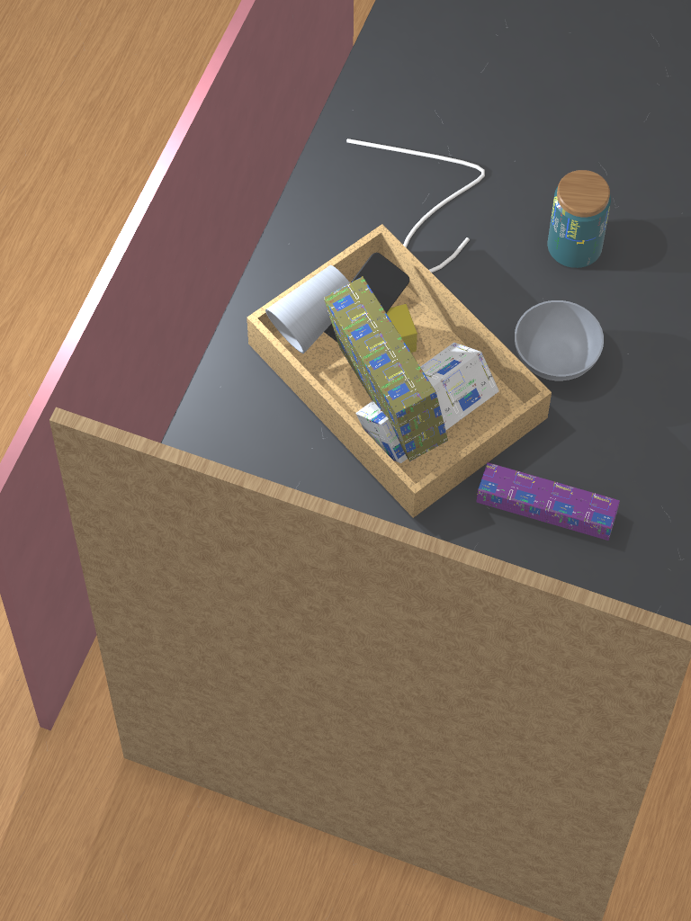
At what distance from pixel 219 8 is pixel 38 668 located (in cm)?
157.9

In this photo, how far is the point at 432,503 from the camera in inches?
130.43

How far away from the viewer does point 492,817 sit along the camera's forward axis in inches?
135.52

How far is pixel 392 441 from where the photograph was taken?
3.275 m

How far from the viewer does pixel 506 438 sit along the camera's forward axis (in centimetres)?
332.7

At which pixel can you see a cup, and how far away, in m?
[306,309], 3.316 m

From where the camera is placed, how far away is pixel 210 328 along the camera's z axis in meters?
4.021

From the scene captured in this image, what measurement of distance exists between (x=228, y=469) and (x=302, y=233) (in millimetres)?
813

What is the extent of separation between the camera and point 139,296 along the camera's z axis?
11.593ft

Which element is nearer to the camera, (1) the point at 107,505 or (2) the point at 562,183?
(1) the point at 107,505

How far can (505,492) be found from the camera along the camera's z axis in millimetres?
3282

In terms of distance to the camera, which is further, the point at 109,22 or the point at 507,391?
the point at 109,22

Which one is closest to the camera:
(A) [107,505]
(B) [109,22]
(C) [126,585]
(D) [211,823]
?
(A) [107,505]

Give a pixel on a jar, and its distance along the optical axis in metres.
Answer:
[578,219], 3.394 metres

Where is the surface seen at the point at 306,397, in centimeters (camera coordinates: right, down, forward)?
(-5.7, -9.2, 337.3)

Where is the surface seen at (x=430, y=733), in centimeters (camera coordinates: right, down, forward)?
(12.0, 38.6, 325.2)

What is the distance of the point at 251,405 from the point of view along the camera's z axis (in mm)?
3392

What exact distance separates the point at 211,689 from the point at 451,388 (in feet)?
1.900

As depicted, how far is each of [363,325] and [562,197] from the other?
0.395 metres
